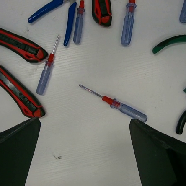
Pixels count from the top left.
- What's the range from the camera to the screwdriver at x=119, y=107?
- 33.3 centimeters
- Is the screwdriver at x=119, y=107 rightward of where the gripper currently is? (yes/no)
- yes
